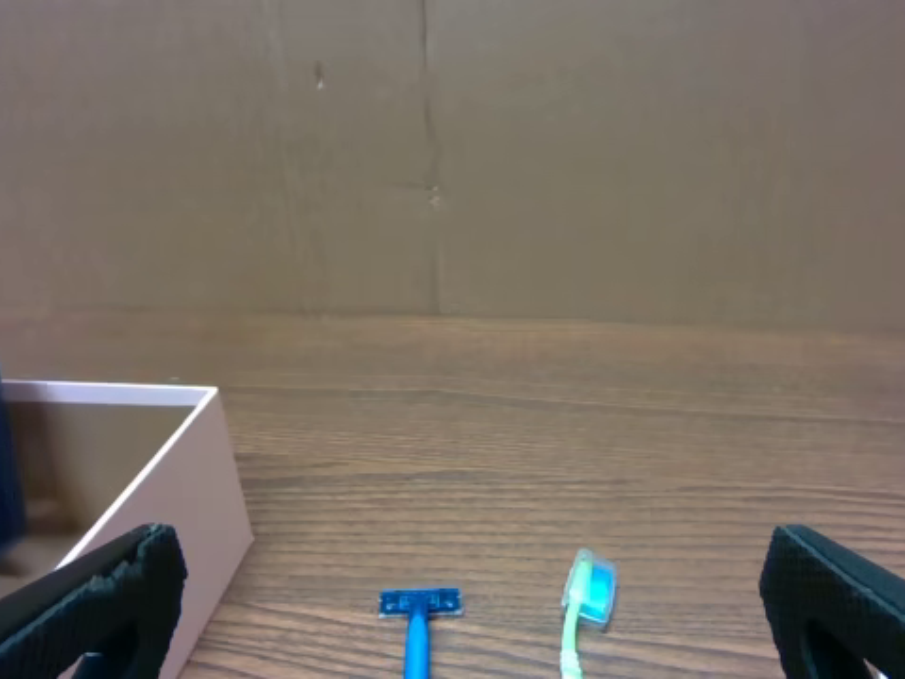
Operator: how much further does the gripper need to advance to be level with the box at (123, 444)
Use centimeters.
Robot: 20.9 cm.
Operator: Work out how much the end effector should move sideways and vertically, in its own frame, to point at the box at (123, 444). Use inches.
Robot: Left by 7.5 in, then down by 4.8 in.
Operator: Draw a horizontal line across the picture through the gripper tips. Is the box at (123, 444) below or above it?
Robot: Above.
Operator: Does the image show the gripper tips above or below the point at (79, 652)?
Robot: Above.
